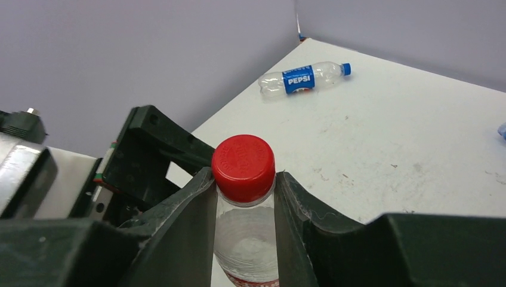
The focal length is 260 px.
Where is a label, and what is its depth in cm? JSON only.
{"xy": [298, 77], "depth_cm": 65.0}
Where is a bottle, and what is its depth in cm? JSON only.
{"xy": [318, 75], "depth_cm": 65.2}
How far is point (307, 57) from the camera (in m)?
0.777
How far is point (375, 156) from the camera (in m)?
0.514
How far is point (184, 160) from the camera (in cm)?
19.4
